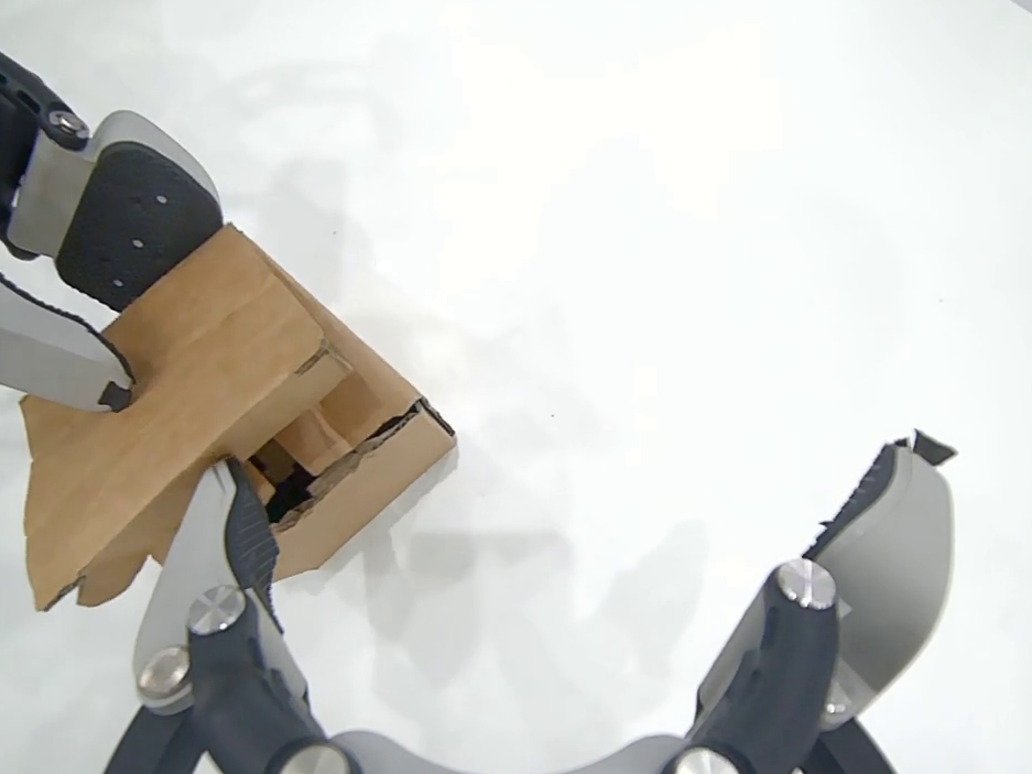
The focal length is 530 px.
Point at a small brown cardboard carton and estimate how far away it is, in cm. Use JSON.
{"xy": [245, 369], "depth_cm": 12.4}
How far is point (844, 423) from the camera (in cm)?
23.0
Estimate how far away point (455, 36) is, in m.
0.254
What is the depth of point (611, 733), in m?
0.213
